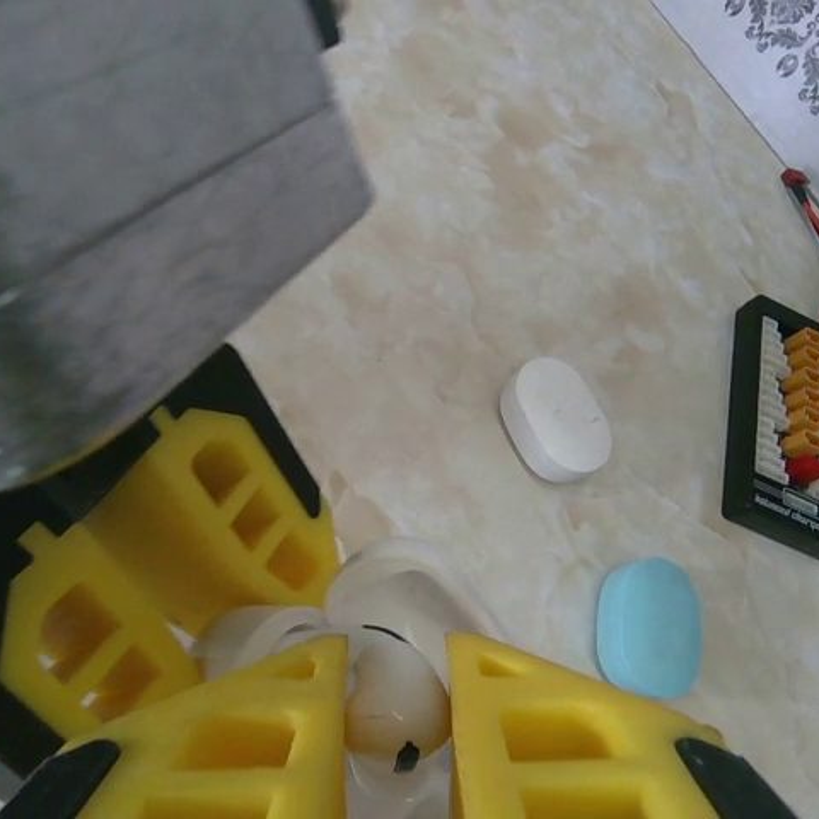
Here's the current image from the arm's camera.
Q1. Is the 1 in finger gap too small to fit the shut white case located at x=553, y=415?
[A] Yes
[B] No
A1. A

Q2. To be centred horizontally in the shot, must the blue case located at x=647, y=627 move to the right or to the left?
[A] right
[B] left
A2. B

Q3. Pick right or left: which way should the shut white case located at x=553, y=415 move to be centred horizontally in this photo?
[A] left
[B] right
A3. A

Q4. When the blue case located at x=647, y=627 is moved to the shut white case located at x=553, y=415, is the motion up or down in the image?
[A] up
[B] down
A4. A

